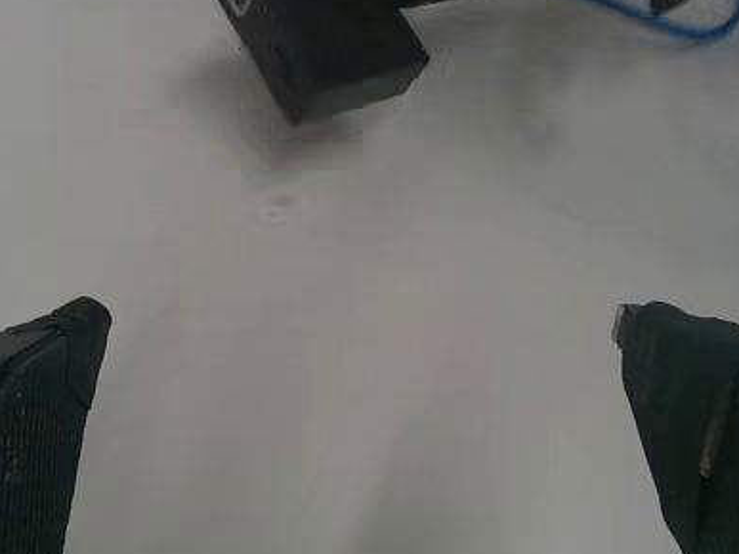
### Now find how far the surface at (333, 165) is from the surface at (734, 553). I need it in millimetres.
170 millimetres

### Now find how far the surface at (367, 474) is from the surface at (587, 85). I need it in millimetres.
192 millimetres

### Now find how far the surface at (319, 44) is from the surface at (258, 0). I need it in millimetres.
21 millimetres

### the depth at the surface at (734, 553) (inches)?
3.1 inches

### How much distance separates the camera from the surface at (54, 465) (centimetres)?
8.1 centimetres

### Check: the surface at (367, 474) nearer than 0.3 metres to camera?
yes

